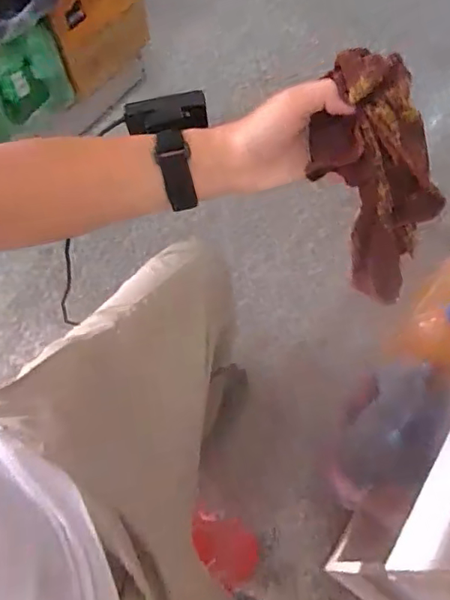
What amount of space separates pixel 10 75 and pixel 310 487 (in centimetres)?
105.9

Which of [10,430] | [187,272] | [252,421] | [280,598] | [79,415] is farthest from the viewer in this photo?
[252,421]

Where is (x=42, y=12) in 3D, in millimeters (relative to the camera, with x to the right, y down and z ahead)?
(-380, -601, 1030)

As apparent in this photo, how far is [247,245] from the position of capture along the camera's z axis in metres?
1.280

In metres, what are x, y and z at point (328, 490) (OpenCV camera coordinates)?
(0.198, 0.353, 1.084)

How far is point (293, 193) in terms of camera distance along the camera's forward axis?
1.298 metres

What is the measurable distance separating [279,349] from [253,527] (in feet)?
1.166

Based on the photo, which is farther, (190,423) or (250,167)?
(190,423)

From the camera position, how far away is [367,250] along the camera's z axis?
445mm

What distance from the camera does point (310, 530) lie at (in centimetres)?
106.1

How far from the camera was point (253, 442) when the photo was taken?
1174mm

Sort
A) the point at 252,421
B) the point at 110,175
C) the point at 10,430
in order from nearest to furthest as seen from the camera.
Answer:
the point at 110,175 → the point at 10,430 → the point at 252,421

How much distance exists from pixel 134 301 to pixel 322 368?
62.6 cm

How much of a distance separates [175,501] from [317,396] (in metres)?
0.603

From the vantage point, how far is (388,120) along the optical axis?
1.193 feet

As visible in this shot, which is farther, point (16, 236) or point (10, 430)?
point (10, 430)

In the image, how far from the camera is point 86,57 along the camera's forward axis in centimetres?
129.2

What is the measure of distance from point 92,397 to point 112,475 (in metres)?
0.085

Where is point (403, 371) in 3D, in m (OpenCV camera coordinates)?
(0.251, 0.093, 0.772)

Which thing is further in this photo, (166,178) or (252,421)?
(252,421)

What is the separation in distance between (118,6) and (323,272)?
2.787ft

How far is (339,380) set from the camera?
115.8 centimetres

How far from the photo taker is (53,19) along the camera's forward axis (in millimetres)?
1081
